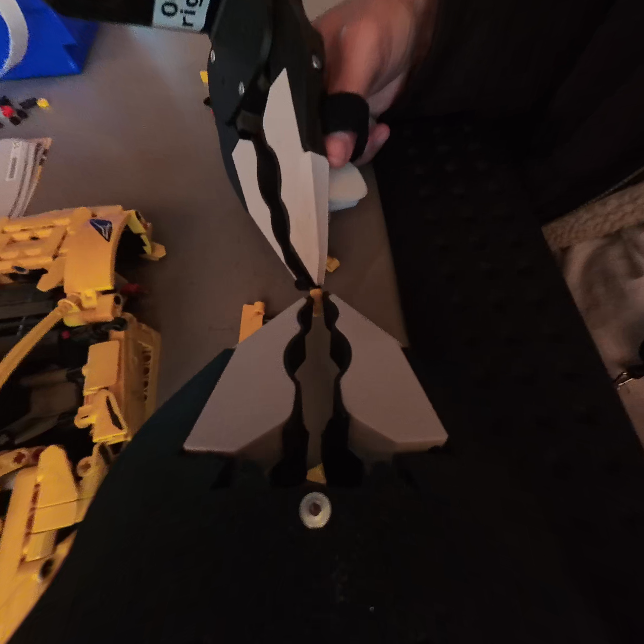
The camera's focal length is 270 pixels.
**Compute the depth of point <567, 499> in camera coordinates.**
12.4 centimeters, roughly.

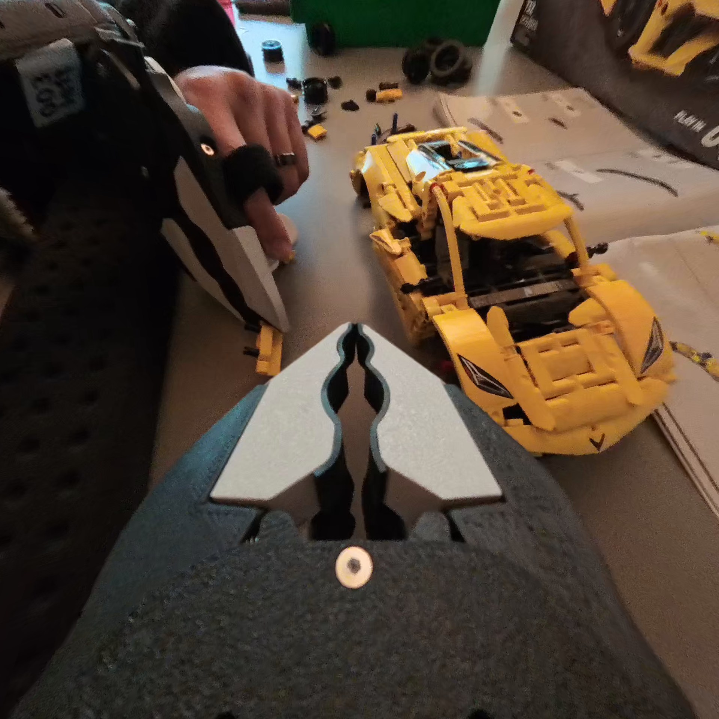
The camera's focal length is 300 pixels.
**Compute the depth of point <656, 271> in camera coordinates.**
22.2 centimeters, roughly.

